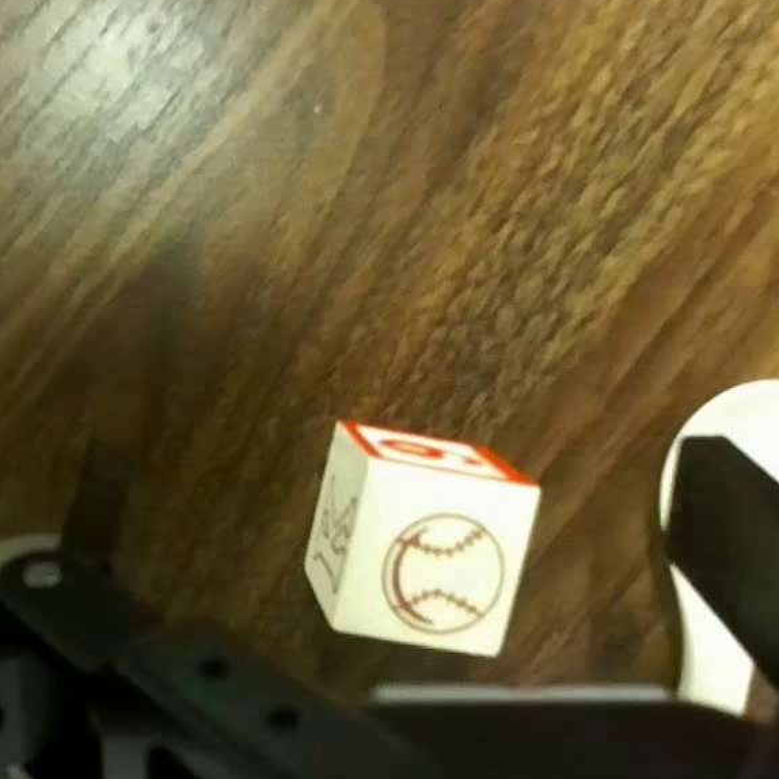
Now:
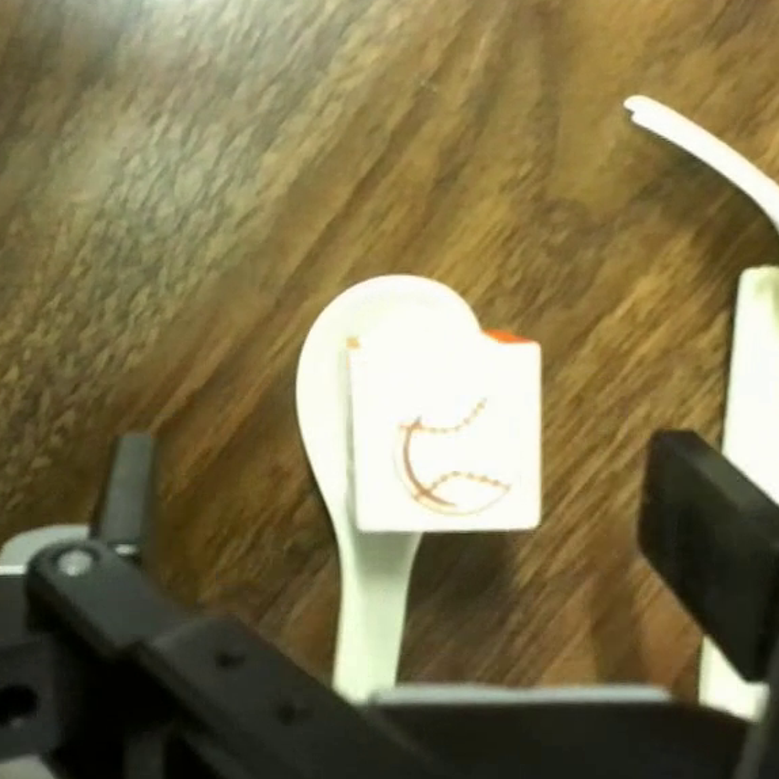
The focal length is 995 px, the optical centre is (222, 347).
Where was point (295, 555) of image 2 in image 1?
[610, 649]
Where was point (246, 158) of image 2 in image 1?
[587, 262]
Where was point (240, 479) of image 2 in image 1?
[562, 576]
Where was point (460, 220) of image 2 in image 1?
out of view
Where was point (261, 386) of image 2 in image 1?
[588, 486]
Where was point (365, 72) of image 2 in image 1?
[709, 175]
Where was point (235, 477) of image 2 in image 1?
[558, 574]
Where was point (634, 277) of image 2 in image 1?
out of view
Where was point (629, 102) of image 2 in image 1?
out of view
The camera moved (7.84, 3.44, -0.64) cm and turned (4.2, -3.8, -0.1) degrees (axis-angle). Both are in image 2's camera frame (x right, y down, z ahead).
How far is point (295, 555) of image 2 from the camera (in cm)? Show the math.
In image 1: (610, 649)
Lens distortion: small
Without the rotation = (610, 649) rotated by (-4.2, 3.8, 0.1) degrees = (699, 742)
Disparity in x = 699 - 295 = 404 px
Pixels from centre = 699 - 222 = 477 px
Depth = (focal length * move right - pixels from centre * move ahead) / disparity = (995 * 7.84 - 477 * (-0.64)) / 404 = (7800.8 - (-305.28)) / 404 = 8106.08 / 404 = 20.1 cm
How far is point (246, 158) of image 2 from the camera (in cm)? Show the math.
In image 1: (587, 262)
Lens distortion: small
Without the rotation = (587, 262) rotated by (-4.2, 3.8, 0.1) degrees = (662, 335)
Disparity in x = 662 - 246 = 416 px
Pixels from centre = 662 - 222 = 440 px
Depth = (focal length * move right - pixels from centre * move ahead) / disparity = (995 * 7.84 - 440 * (-0.64)) / 416 = (7800.8 - (-281.6)) / 416 = 8082.4 / 416 = 19.4 cm
